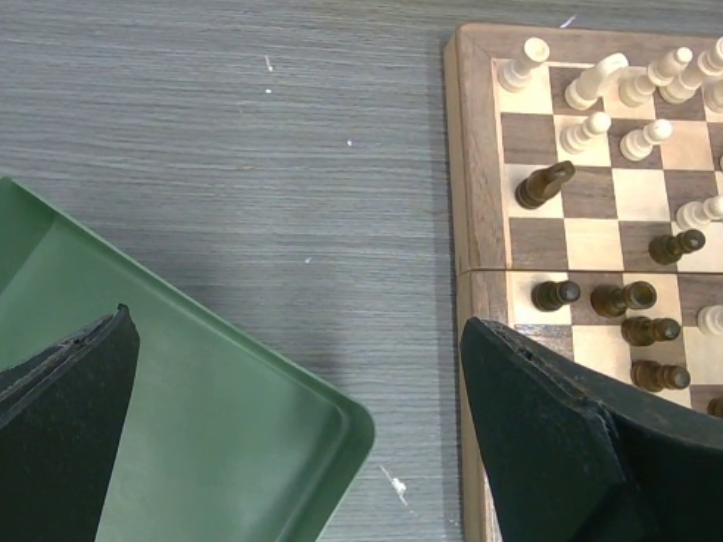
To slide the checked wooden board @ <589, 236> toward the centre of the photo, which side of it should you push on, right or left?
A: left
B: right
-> B: right
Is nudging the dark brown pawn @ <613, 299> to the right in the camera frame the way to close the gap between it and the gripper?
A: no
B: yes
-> A: no
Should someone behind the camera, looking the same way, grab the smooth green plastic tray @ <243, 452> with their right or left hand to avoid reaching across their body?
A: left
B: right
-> A: left
